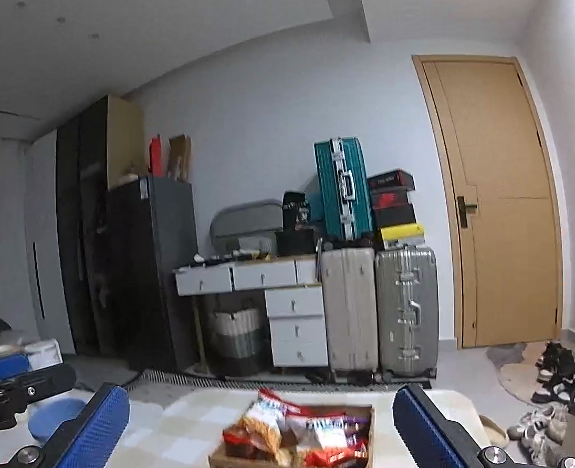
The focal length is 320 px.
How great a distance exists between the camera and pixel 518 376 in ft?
4.860

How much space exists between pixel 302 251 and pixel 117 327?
1874 mm

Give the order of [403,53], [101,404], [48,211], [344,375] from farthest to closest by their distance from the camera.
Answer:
[48,211] > [403,53] > [344,375] > [101,404]

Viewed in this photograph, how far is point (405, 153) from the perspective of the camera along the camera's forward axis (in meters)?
2.496

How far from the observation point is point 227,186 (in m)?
2.884

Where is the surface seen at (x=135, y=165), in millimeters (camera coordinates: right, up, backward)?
(-1518, 753, -3002)

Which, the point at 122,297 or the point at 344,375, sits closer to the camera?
the point at 344,375

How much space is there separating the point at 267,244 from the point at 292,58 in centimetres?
182.4

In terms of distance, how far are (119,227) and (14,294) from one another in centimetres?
190.1

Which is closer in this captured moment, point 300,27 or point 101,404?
point 101,404

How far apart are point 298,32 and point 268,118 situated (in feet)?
3.312

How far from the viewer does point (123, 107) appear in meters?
2.938

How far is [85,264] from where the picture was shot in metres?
2.765

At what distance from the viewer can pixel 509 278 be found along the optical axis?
2201 mm

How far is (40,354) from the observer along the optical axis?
0.876 metres

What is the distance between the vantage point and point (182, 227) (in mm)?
2740

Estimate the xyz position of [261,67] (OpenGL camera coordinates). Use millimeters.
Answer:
(-212, 1638, -2843)

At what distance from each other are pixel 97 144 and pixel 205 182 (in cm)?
121.5

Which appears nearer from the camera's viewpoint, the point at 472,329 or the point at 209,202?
the point at 472,329

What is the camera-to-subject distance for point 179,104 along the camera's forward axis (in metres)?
3.079

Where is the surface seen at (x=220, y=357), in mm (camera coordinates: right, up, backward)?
(-499, -918, -2257)

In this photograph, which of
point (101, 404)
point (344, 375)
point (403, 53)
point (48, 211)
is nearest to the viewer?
point (101, 404)

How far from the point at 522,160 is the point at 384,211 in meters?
1.499
